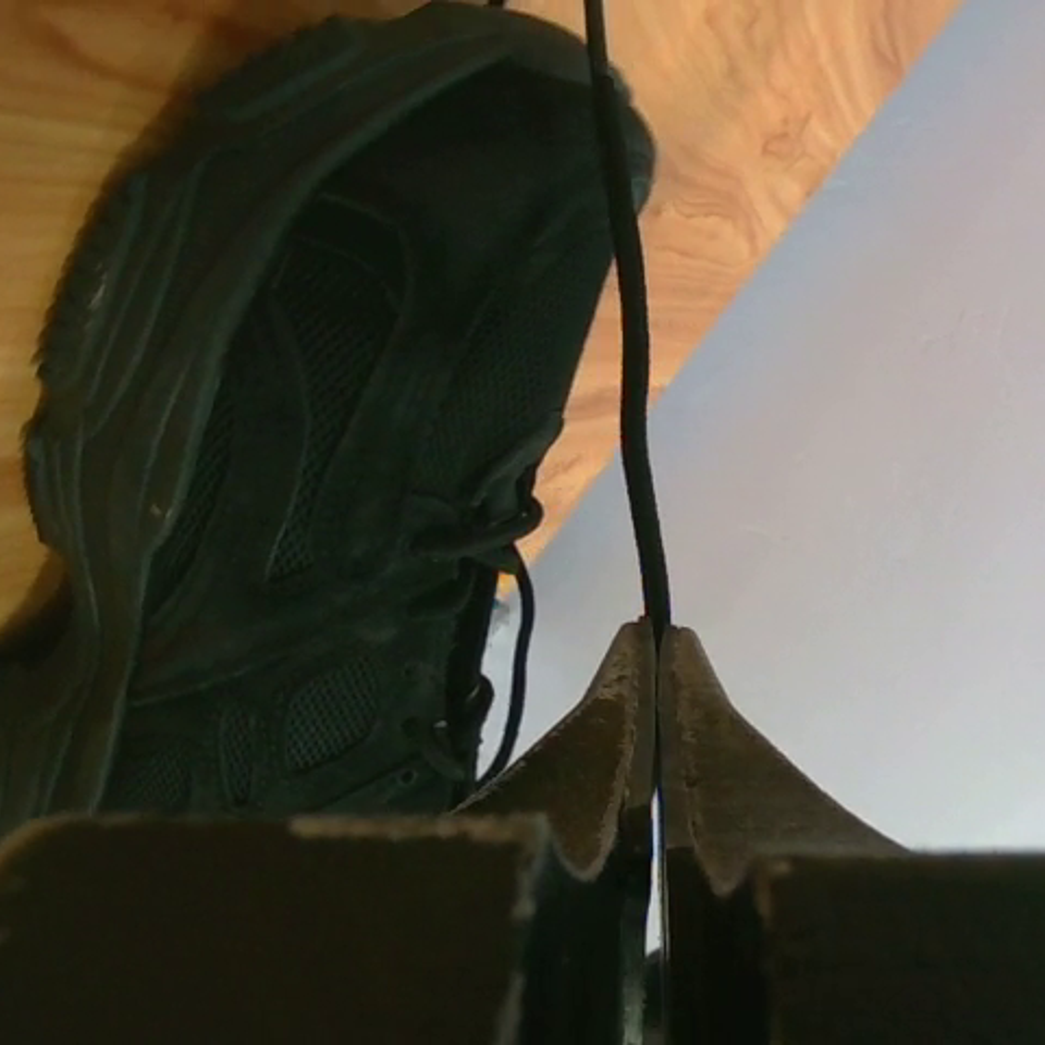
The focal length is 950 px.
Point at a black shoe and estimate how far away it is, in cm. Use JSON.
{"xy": [332, 288], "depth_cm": 15.4}
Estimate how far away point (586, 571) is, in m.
0.81
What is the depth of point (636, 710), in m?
0.10
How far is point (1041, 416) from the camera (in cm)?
68.0
